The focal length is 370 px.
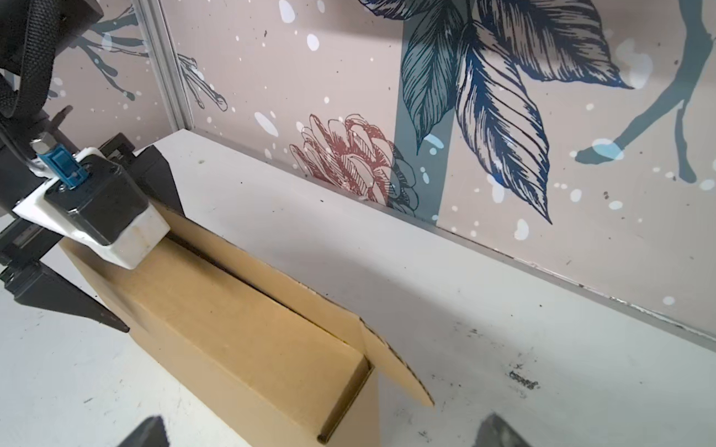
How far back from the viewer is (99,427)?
33.5cm

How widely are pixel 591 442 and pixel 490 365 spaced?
0.310 feet

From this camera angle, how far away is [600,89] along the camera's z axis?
40.0 centimetres

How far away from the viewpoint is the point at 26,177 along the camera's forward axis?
20.9 centimetres

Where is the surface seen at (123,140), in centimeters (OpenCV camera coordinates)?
(-16.4, -5.4, 24.5)

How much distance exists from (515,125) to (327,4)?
29.8 centimetres

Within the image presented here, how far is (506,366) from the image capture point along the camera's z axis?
0.394m

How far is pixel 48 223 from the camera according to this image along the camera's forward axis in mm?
185

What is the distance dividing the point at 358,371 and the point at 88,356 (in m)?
0.358

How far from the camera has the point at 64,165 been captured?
0.182m

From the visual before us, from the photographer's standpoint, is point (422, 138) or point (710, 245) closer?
point (710, 245)

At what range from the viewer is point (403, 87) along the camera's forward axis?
1.706 ft

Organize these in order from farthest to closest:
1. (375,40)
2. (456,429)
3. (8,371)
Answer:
(375,40) > (8,371) > (456,429)

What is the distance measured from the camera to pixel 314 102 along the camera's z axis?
620mm

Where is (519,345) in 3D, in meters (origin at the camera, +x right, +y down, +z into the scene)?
(0.168, 0.120, 0.412)

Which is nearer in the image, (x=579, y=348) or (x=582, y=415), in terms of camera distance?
(x=582, y=415)

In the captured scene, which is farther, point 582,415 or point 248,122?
point 248,122

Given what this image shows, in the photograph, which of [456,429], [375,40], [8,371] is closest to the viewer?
[456,429]

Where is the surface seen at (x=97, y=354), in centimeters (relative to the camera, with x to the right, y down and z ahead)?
(-29.3, 13.7, 39.2)

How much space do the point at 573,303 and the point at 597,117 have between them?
0.194 meters

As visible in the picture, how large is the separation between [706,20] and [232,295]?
43.2 cm

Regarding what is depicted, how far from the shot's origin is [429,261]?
0.503 metres

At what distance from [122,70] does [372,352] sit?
0.802 metres
